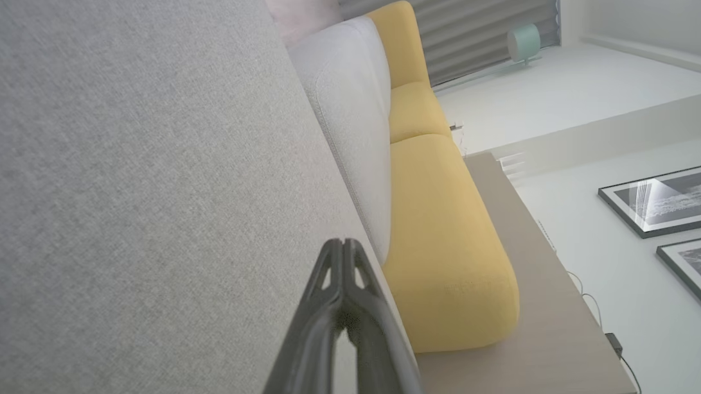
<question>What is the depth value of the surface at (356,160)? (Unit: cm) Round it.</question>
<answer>76</answer>
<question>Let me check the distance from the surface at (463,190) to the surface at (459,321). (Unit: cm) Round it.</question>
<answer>52</answer>
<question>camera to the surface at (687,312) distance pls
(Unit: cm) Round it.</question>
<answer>106</answer>
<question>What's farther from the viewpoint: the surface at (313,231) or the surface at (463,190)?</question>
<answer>surface at (463,190)</answer>
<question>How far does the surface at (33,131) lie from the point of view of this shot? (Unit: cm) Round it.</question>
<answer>12</answer>
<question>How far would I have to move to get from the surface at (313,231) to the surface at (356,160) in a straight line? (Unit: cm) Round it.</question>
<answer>44</answer>
